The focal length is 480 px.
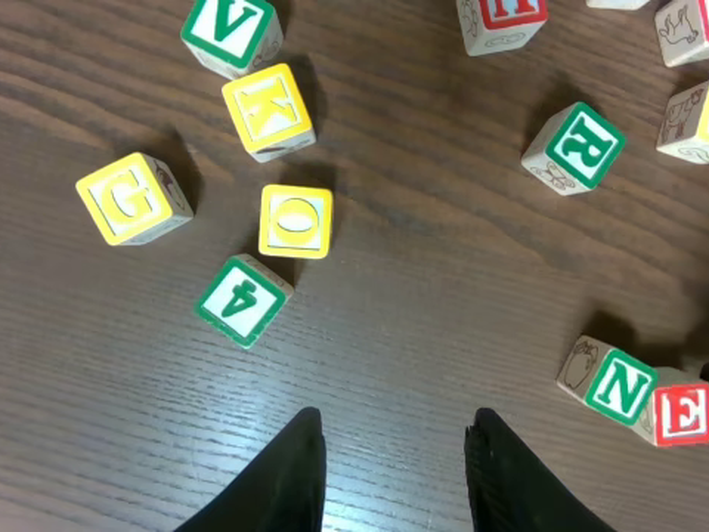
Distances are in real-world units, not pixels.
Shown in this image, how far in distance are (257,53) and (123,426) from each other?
186 millimetres

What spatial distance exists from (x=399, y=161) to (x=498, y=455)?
184 millimetres

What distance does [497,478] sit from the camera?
0.227ft

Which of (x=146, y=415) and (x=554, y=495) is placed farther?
(x=146, y=415)

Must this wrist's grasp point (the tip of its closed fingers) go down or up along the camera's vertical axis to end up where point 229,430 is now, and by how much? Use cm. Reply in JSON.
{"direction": "down", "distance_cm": 4.8}

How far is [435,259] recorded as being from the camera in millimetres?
240

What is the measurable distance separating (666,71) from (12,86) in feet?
1.052

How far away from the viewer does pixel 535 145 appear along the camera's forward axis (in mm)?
228

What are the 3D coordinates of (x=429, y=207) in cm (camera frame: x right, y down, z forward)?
(3.8, -2.9, 23.9)

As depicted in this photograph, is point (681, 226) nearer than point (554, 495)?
No

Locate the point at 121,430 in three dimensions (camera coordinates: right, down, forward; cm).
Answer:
(-11.3, 8.0, 24.1)

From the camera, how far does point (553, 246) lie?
0.790 ft

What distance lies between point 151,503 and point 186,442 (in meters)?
0.035

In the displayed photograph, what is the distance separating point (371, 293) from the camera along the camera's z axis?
9.47 inches

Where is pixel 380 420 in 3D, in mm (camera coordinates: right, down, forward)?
(14, 79, 244)

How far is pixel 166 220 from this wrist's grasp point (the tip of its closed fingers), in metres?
0.153

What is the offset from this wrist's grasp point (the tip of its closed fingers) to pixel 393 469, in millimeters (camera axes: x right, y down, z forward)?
(14, 71, 151)

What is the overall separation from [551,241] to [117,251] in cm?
21.4

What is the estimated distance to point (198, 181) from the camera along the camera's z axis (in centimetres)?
23.5

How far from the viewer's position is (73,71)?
0.232 meters

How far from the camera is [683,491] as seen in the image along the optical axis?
0.250m

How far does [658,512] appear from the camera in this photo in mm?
250

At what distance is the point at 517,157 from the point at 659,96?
0.083m

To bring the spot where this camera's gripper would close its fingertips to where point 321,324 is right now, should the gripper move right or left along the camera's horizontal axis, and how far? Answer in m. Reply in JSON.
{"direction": "left", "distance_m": 0.022}
